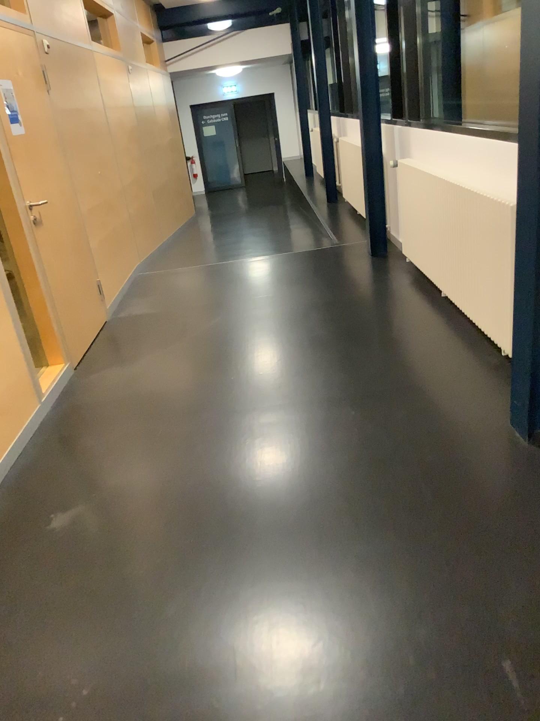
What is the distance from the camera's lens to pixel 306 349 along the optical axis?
361cm

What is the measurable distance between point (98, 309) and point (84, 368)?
82 cm

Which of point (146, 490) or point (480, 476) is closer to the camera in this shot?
point (480, 476)

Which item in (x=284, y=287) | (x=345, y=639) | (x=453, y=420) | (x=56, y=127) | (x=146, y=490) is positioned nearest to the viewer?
(x=345, y=639)

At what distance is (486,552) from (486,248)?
1581 mm

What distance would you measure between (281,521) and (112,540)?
0.63 metres

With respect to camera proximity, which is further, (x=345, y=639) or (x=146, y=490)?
(x=146, y=490)

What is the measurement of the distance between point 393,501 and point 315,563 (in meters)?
0.41

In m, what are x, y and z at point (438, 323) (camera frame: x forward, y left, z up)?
(3.70, -1.05, 0.18)

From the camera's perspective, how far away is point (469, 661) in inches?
61.0

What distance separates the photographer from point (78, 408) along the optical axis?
328cm

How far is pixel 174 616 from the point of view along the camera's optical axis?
71.8 inches

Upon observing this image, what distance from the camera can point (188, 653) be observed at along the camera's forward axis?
170cm

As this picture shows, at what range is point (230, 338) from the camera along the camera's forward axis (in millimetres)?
3971

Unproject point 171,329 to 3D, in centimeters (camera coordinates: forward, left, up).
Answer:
(431, 70, 17)

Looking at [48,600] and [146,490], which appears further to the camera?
[146,490]

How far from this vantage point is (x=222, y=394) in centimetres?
321

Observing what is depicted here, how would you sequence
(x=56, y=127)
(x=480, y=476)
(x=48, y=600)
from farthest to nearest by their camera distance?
(x=56, y=127) → (x=480, y=476) → (x=48, y=600)

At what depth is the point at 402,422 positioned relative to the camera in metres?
2.68

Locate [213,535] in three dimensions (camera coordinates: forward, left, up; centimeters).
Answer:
(215, 20, -66)

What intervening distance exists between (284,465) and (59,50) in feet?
12.1

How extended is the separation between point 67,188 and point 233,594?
10.8 feet

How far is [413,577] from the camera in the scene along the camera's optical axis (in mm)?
1838
